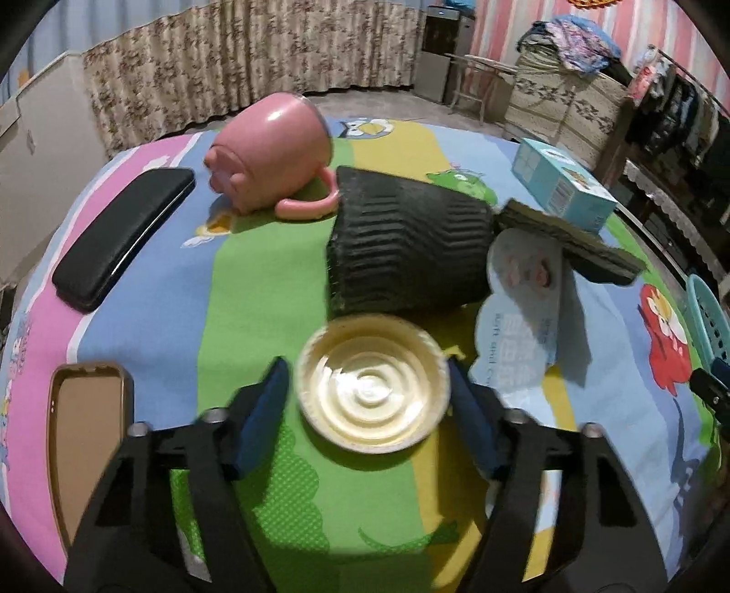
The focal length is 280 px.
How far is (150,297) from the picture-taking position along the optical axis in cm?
13.4

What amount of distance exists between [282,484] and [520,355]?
12.1 cm

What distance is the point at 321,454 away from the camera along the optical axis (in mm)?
100

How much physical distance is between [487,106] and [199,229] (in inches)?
105.40

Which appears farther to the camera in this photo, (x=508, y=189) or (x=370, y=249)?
(x=508, y=189)

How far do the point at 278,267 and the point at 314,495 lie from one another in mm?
120

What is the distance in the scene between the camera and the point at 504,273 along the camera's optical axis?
114 millimetres

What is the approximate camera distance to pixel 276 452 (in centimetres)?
9.8

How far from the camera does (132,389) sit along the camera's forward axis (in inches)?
3.95

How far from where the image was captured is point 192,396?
0.349 ft

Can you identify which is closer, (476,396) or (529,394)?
(476,396)

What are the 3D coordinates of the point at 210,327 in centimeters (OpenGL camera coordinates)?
(-7.9, -1.9, -12.8)

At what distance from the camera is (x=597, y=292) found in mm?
169

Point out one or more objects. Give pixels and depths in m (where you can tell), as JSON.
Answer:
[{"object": "pale tissue pack", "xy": [520, 297], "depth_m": 0.117}, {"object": "brown tray", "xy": [82, 433]}, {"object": "pink mug", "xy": [273, 154], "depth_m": 0.155}, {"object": "cream paper cup", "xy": [372, 388], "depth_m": 0.109}, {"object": "black case", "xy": [122, 232]}, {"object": "flat dark scrap", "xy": [570, 241], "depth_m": 0.108}]

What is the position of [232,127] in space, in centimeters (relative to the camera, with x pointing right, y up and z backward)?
(-8.7, 10.8, -14.9)

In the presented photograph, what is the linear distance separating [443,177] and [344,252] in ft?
0.60

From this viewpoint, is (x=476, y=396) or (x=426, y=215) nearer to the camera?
(x=476, y=396)

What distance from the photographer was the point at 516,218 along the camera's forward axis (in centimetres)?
11.0
